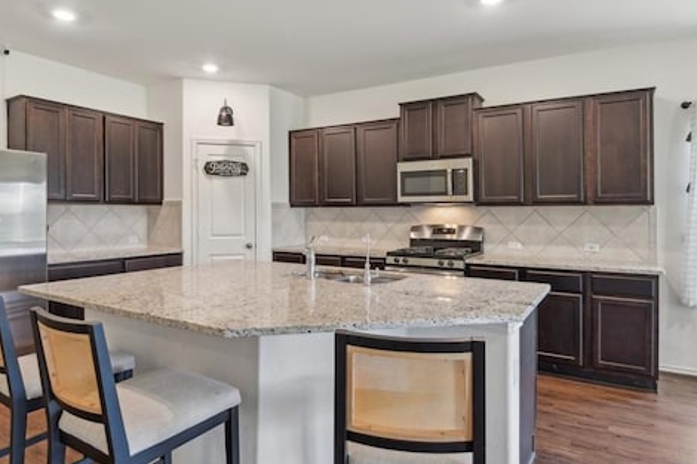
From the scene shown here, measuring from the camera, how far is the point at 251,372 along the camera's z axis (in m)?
1.96

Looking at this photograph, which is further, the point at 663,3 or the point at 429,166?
the point at 429,166

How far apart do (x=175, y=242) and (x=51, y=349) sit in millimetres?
3505

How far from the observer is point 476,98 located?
14.2 ft

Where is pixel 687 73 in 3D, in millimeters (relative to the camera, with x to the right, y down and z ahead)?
(2721, -1278, 3743)

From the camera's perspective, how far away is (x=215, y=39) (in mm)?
3730

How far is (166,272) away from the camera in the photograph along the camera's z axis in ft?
9.88

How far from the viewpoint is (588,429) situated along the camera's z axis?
9.48 ft

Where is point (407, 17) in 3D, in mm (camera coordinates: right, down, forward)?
(420, -1545, 3310)

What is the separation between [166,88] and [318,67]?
1719 mm

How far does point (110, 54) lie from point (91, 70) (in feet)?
2.38

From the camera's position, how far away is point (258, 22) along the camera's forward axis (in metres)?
3.41

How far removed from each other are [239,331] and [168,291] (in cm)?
88

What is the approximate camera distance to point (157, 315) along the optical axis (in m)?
1.79

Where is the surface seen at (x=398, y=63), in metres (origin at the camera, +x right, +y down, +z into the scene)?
(0.47, -1.61, 4.39)

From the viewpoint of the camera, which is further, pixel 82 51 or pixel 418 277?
pixel 82 51

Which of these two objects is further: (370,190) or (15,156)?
(370,190)

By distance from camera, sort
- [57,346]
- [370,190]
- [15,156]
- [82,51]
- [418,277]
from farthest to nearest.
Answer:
[370,190] > [82,51] > [15,156] > [418,277] > [57,346]

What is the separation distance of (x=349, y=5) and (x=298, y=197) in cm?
267

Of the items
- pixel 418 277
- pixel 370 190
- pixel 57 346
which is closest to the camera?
pixel 57 346

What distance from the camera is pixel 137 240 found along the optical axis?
202 inches

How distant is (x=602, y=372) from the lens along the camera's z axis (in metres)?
3.60

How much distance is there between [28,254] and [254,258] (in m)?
2.13
